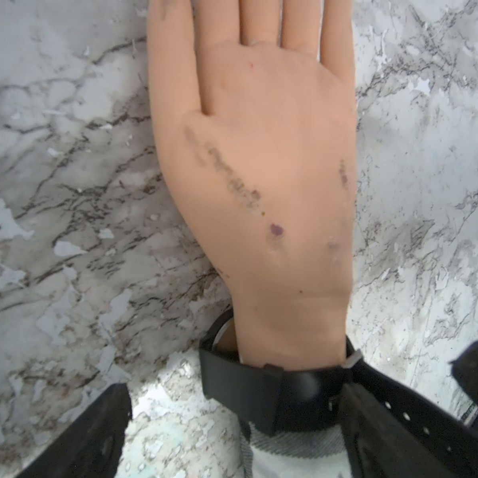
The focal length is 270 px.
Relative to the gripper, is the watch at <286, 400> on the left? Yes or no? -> No
